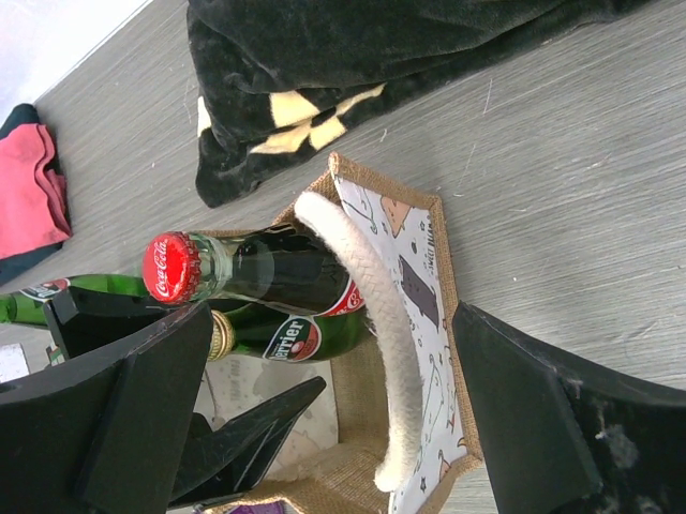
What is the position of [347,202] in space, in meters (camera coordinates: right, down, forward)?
(0.006, -0.031, 0.222)

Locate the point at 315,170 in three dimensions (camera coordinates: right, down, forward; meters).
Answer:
(-0.021, -0.090, 0.415)

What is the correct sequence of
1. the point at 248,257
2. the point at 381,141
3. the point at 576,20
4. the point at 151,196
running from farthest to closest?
the point at 151,196, the point at 381,141, the point at 576,20, the point at 248,257

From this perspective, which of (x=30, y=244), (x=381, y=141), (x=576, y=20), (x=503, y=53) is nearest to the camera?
(x=576, y=20)

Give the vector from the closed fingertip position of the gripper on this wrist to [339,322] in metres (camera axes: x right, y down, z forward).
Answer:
(0.004, 0.023, 0.134)

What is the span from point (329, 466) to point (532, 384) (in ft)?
0.760

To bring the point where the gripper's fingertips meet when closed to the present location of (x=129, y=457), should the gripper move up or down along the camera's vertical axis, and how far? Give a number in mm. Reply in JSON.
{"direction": "down", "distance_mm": 26}

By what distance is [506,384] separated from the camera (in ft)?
0.338

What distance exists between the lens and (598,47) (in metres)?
0.299

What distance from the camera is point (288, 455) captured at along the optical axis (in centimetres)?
38.2

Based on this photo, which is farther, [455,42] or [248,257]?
[455,42]

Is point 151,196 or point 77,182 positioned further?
point 77,182

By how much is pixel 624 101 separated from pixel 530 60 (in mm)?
74

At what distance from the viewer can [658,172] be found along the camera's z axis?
0.281 metres

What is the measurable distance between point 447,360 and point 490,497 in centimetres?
12.2

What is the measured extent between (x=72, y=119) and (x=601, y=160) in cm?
68.7

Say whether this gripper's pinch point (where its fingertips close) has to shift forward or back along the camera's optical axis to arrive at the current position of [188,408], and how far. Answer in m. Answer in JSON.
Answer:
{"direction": "back", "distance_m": 0.022}

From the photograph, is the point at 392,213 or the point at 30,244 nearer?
the point at 392,213

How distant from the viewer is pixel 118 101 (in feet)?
1.877

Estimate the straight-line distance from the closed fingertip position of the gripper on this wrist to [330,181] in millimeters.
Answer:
100

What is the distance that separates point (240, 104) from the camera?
380mm

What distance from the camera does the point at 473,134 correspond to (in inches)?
13.43

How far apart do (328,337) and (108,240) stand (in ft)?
1.421

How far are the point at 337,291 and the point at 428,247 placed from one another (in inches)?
4.71

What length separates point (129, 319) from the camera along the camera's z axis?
0.800ft

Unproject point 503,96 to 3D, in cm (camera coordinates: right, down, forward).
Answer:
(13.1, -13.0, 33.0)

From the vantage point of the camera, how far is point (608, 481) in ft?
0.215
